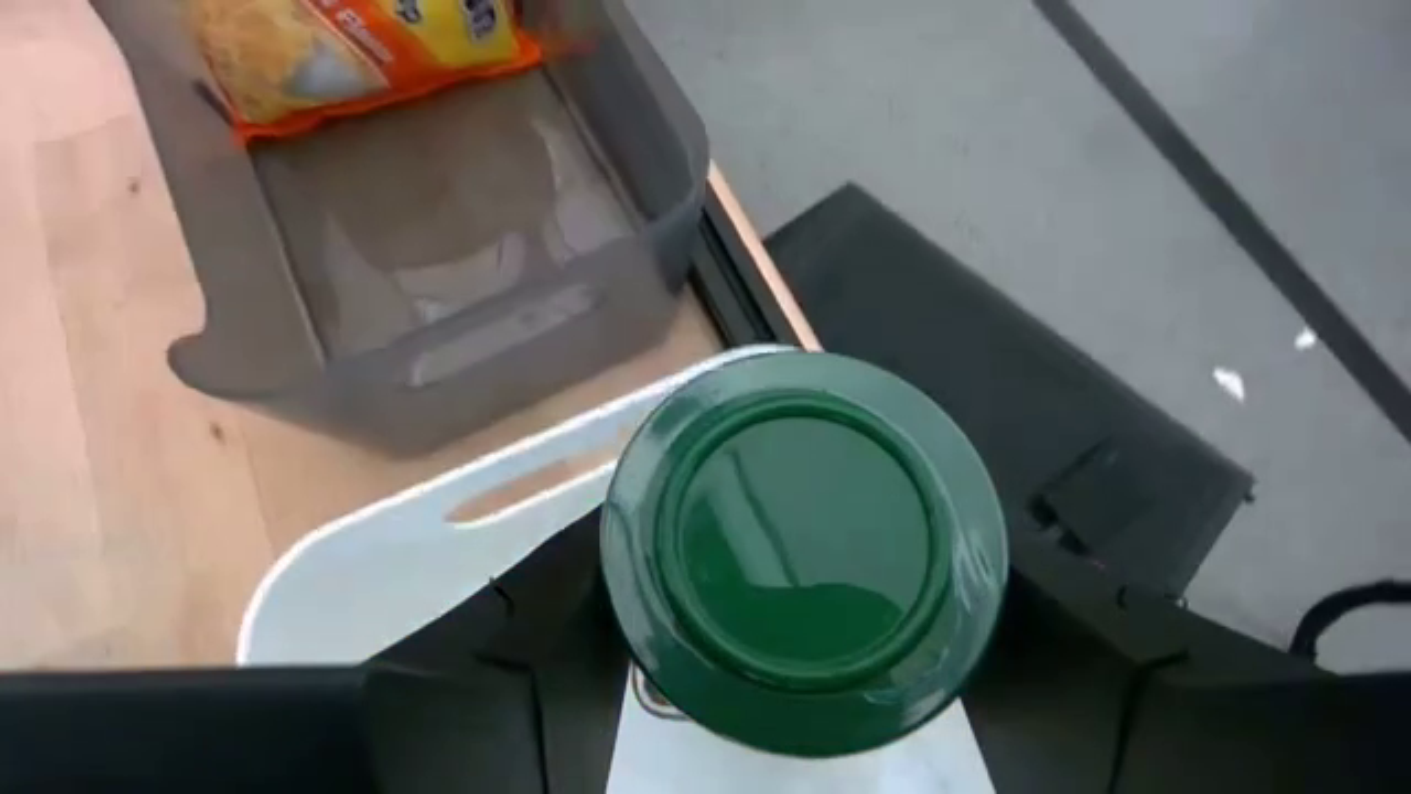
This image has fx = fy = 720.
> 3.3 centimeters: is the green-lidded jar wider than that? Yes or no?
yes
